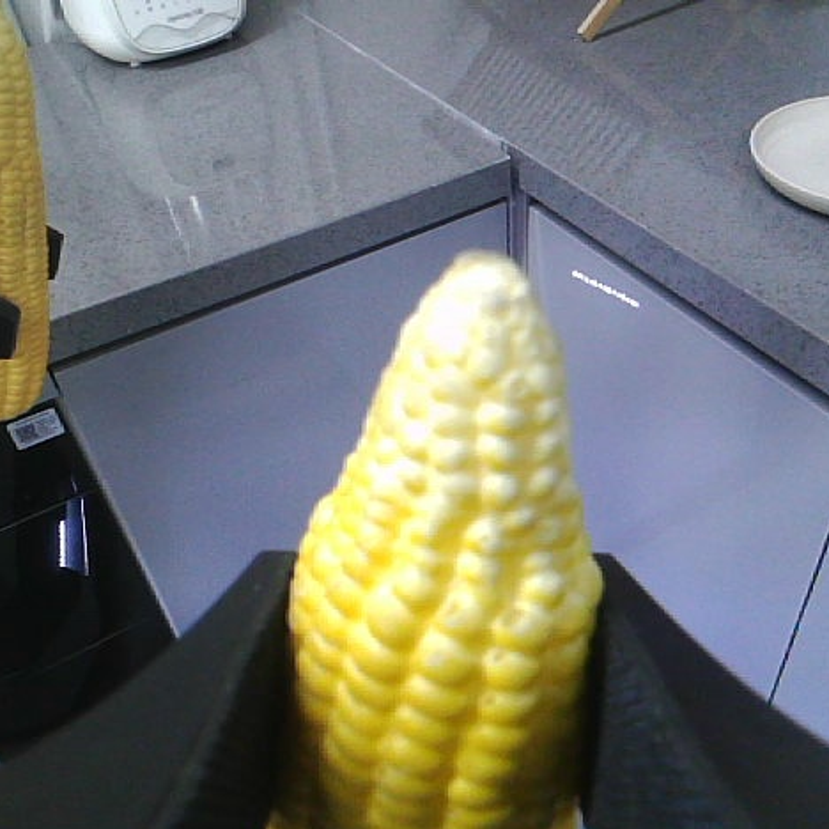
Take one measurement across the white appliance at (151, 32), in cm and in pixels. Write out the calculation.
True size ~ 18.5 cm
Endpoints: (75, 32), (232, 32)
Apparent size = 232 - 75 = 157 px
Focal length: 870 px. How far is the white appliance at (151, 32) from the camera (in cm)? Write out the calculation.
Depth = focal length * true size / apparent size = 870 * 18.5 / 157 = 102.5 cm
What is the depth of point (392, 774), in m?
0.083
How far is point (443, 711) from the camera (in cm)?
8.3
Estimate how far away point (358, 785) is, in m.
0.086
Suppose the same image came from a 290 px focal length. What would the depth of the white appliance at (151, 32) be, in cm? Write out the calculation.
Depth = focal length * true size / apparent size = 290 * 18.5 / 157 = 34.2 cm
